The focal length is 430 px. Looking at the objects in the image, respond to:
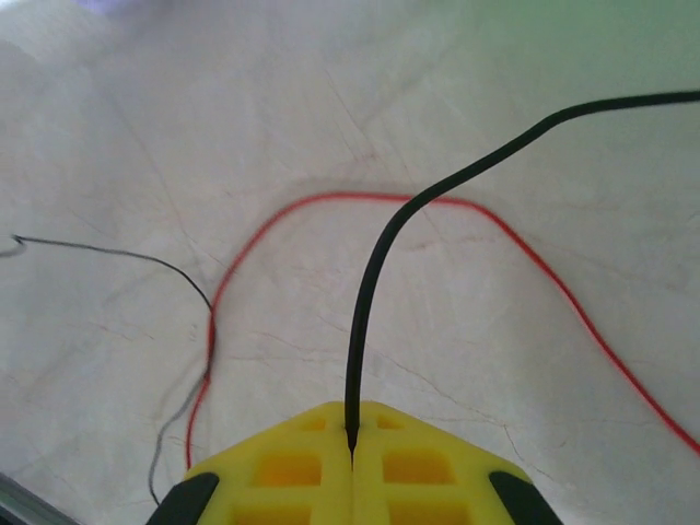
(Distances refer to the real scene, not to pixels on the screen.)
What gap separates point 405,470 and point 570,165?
156 millimetres

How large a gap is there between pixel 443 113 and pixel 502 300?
0.303ft

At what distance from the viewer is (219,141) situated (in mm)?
270

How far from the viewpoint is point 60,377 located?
33.9 cm

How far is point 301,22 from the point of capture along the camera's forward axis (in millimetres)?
245

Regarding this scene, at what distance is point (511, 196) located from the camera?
0.623ft

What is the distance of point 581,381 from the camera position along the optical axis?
175 mm

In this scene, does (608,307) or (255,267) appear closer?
(608,307)

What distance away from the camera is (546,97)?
18.5cm

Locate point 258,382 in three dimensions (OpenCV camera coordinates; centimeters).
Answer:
(-5.0, 6.9, 25.0)

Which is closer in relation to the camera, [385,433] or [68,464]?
[385,433]

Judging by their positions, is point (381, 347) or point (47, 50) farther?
point (47, 50)

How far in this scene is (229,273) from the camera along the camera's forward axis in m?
0.263

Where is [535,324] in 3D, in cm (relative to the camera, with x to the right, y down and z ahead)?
(8.2, 2.6, 18.4)

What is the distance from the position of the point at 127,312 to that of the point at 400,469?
0.931 ft

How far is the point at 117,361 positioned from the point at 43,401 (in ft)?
0.337

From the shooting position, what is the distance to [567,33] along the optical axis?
0.596 feet

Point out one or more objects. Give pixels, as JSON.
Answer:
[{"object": "black cable", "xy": [362, 317]}, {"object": "red cable", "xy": [337, 196]}]
